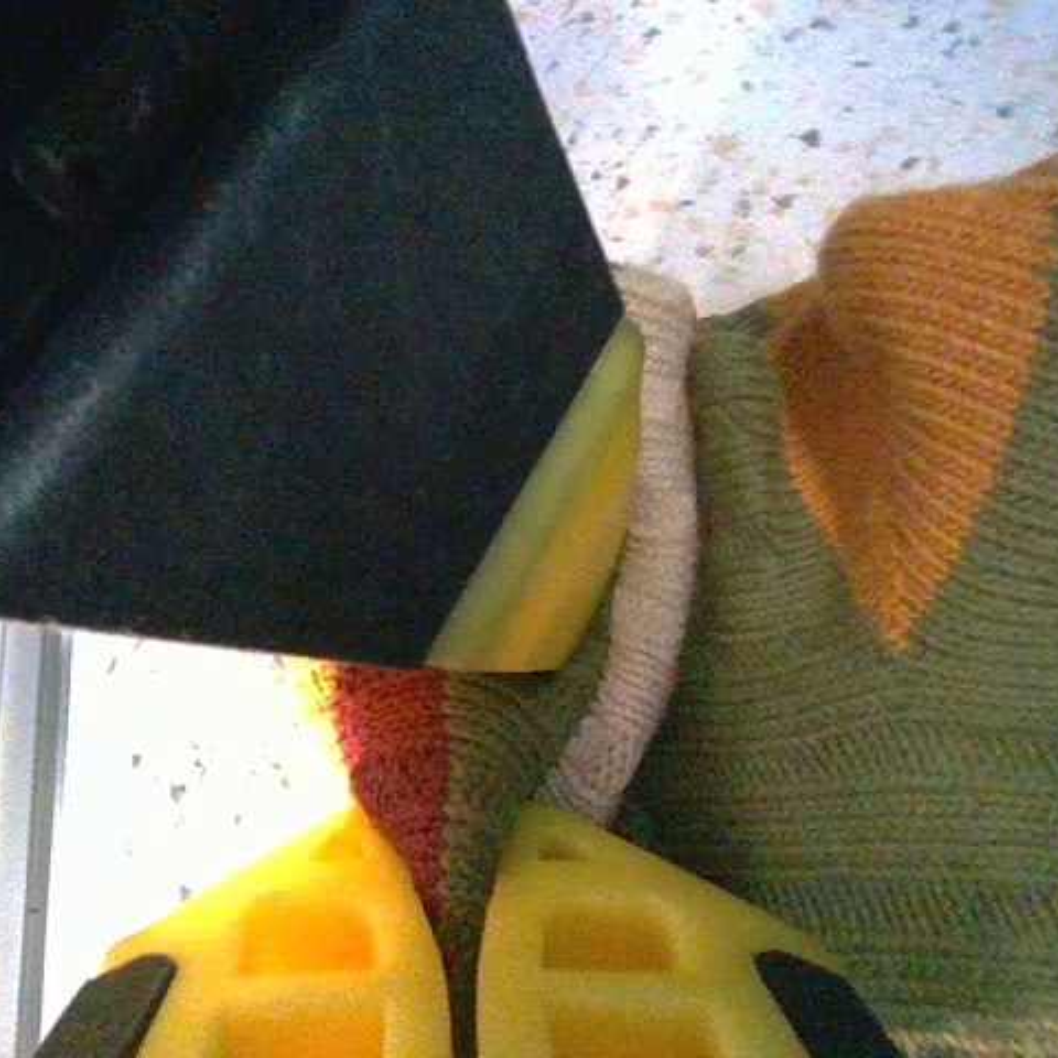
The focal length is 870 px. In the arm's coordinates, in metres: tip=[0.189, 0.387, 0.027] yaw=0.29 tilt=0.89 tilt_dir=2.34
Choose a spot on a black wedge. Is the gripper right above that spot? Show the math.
Black wedge: pixel (186, 331)
Going straight down, the gripper lands at: (548, 850)
Error right in the image: about 0.016 m, after correcting for the viewing angle (in raw pixels, the point is left of the landing spot)
Error up in the image: about 0.030 m
Image right, in the arm's axes = (cos(yaw), sin(yaw)) = (cos(0.29), sin(0.29)) = (0.958, 0.286)
Image up, in the arm's axes = (-sin(yaw), cos(yaw)) = (-0.286, 0.958)
Move = error right * image right + error up * image up = 0.016 * (0.958, 0.286) + 0.030 * (-0.286, 0.958) = (0.007, 0.033) m
Target = tip + move = (0.189, 0.387) + (0.007, 0.033) = (0.196, 0.420) m
Distance to move = sqrt(0.007^2 + 0.033^2) = 0.034 m
Lined up (within 0.02 m)? 0.034 >= 0.02, so no
